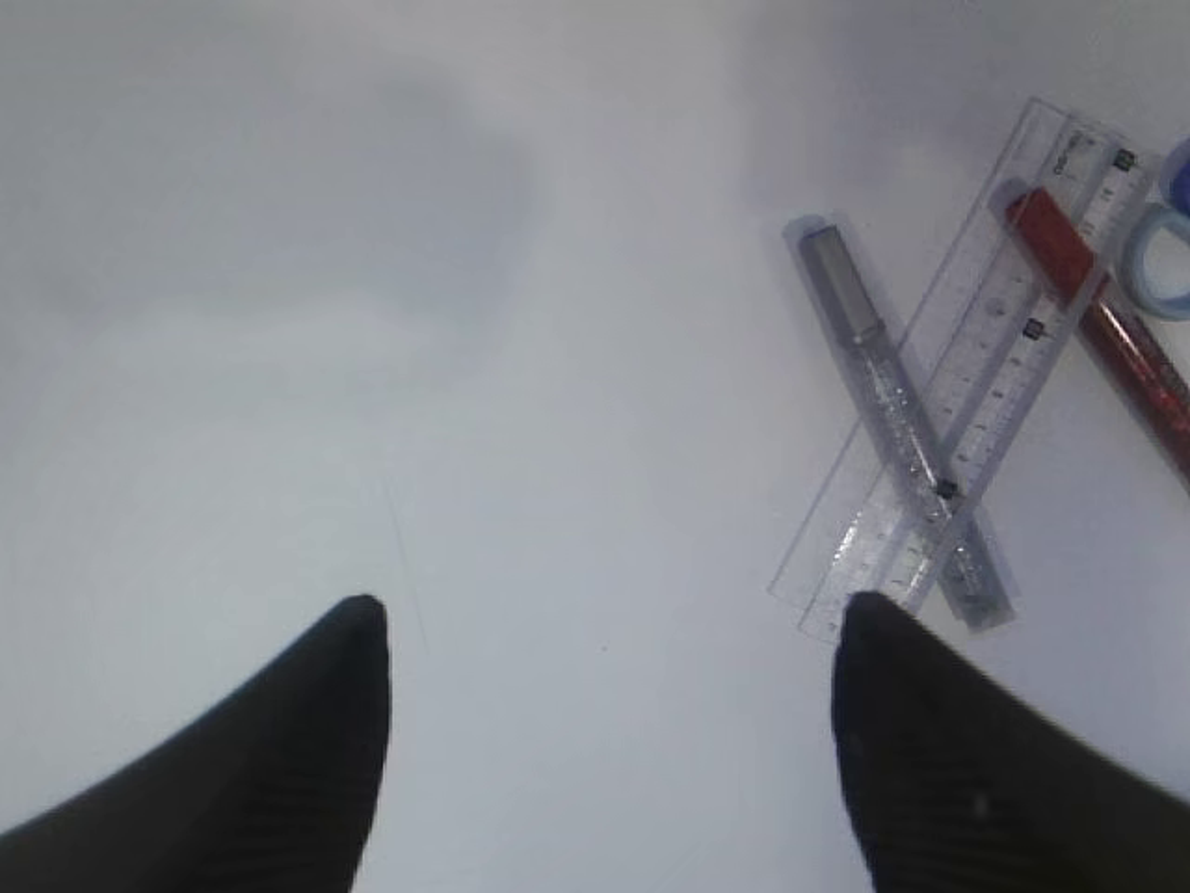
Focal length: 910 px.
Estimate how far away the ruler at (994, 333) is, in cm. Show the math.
Real span ≈ 16.6 cm
Edge pixels: (832, 640), (1105, 127)
Span in the image = √((1105 - 832)² + (640 - 127)²) = 581 px
Depth = focal length × real span / span in the image = 910 × 16.6 / 581 = 26.0 cm
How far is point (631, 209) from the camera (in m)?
0.256
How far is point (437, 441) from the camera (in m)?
0.265
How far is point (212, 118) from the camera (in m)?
0.247
